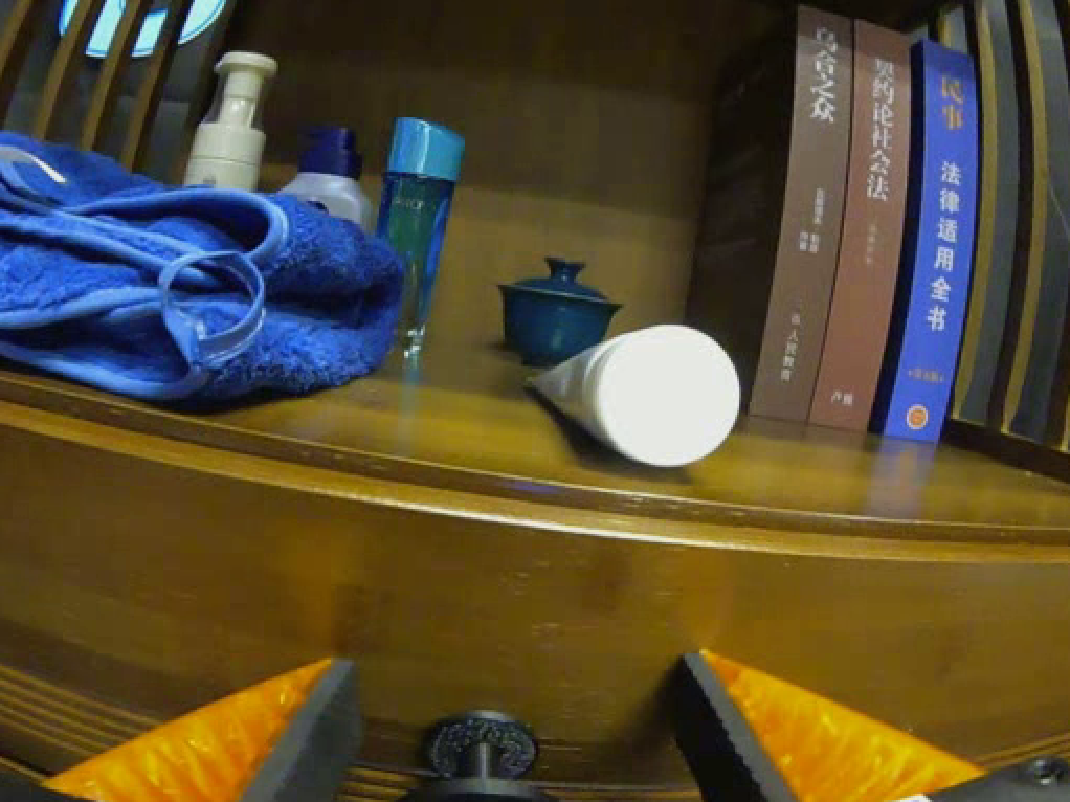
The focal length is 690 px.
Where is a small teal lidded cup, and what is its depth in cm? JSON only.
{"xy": [558, 313], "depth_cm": 37.3}
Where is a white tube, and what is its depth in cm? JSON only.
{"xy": [645, 394], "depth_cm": 16.0}
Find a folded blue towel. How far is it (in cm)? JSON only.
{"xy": [112, 275], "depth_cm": 15.2}
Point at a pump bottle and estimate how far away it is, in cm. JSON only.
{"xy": [231, 124], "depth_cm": 33.7}
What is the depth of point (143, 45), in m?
0.32
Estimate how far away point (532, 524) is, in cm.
13.0
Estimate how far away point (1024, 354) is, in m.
0.29
